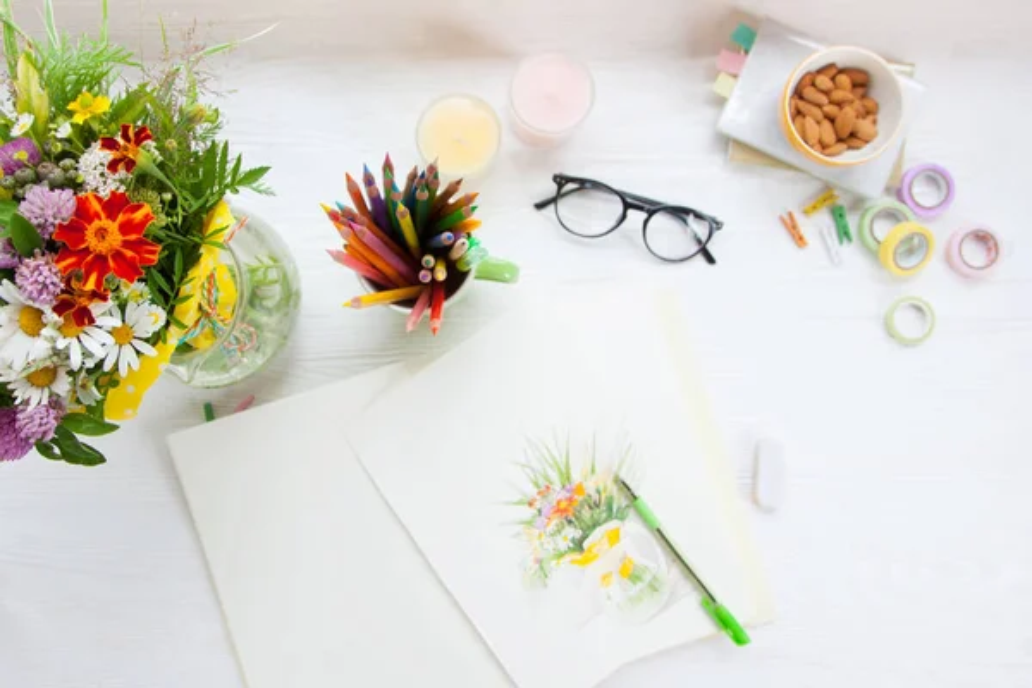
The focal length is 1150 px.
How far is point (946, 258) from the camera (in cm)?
90.0
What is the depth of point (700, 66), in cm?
90.8
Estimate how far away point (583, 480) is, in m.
0.869
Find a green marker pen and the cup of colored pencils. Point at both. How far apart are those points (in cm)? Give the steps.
Green marker pen: pixel (706, 592), depth ≈ 86.0 cm
Cup of colored pencils: pixel (408, 239), depth ≈ 78.4 cm
Difference in the image plane ≈ 33.4 cm
Depth difference = 86.0 − 78.4 = 7.6 cm
Straight-line distance = √(difference in the image plane² + depth difference²) = √(33.4² + 7.6²) = 34.3 cm
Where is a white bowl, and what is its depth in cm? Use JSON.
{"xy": [874, 90], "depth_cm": 88.3}
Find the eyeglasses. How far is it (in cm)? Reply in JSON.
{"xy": [613, 212], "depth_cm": 89.3}
